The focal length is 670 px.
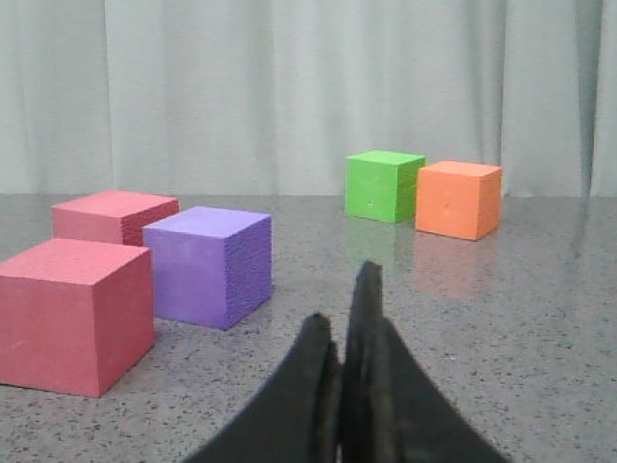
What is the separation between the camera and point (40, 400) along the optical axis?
13.70 inches

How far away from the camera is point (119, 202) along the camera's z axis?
0.490 metres

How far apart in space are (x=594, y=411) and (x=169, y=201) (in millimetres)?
315

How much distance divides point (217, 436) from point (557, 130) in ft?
2.442

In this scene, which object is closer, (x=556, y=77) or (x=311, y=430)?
(x=311, y=430)

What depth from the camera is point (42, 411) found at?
338mm

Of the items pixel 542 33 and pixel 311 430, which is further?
pixel 542 33

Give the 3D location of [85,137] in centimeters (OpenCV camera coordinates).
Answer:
(-24.8, -10.5, 76.6)

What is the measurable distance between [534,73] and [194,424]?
0.569 meters

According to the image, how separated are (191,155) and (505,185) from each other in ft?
1.195

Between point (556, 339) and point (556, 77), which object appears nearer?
point (556, 339)

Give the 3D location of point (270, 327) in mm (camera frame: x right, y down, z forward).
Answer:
(-24, 60, 429)

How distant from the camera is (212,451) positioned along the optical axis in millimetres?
75

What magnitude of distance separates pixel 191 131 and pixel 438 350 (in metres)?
0.459

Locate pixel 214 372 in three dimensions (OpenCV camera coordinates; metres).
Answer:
(-0.051, 0.077, 0.373)

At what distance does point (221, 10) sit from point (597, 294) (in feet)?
1.602

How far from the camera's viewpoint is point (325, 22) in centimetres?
73.9

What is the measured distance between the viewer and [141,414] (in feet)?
1.095

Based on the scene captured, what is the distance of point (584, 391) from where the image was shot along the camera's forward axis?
13.65 inches

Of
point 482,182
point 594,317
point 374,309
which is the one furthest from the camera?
point 482,182

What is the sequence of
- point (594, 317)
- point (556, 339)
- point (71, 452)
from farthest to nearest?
point (594, 317) → point (556, 339) → point (71, 452)

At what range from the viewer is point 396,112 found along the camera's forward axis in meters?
0.756

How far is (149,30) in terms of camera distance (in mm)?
730
